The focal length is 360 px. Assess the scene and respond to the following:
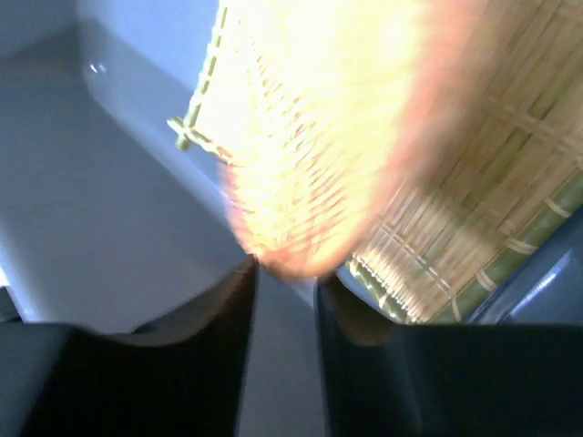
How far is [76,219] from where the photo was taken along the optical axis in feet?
0.81

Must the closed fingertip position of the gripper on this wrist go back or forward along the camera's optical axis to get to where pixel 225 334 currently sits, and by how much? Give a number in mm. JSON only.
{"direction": "back", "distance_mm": 61}

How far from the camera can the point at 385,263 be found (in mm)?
182

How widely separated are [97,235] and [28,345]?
234 mm

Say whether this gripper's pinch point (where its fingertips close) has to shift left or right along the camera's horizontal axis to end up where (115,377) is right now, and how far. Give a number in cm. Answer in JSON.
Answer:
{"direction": "left", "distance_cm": 1.7}

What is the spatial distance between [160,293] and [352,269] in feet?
0.38

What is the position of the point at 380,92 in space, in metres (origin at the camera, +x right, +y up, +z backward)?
(0.028, 0.043, -0.124)

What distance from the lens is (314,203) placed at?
0.13 meters

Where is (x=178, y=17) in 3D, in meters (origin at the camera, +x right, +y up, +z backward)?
(-0.088, 0.144, -0.257)

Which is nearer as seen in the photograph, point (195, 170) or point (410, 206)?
point (410, 206)

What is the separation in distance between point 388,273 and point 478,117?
3.32 inches

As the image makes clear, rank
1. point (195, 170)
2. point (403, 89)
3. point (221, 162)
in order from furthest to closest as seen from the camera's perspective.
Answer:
1. point (195, 170)
2. point (221, 162)
3. point (403, 89)

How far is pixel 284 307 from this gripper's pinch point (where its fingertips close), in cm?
9.1

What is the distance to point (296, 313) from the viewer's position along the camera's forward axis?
0.23 m

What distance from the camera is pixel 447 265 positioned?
159mm

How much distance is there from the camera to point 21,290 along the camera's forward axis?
0.660ft

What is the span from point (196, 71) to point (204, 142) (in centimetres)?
6.0

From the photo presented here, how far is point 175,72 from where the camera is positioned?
0.908 feet

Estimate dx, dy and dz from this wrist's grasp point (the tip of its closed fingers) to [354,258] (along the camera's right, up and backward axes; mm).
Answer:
(36, -4, -46)

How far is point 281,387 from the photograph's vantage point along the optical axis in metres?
0.19

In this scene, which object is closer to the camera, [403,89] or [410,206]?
[403,89]

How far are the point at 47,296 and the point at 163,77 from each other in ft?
0.61

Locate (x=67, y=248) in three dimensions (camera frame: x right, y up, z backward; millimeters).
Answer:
(-147, -21, -225)

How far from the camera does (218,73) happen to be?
0.731 ft

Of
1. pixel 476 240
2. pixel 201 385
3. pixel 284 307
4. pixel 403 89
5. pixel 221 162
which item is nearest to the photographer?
pixel 201 385

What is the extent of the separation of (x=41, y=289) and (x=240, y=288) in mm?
160

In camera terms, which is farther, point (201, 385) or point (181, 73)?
point (181, 73)
